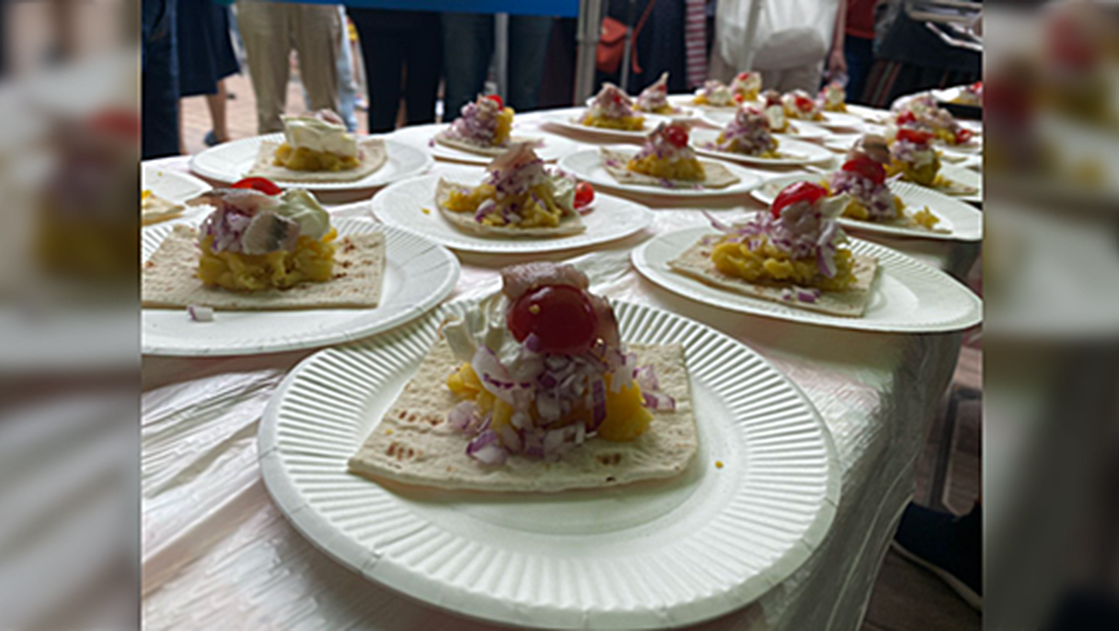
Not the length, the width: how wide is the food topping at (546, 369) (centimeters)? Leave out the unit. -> 8.0
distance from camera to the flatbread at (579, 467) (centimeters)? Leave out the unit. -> 32.7
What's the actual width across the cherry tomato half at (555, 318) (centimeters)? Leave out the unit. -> 2.9
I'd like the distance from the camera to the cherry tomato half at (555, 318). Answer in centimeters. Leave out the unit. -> 33.4
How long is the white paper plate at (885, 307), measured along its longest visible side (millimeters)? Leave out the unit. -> 166
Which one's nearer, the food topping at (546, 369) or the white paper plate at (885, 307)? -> food topping
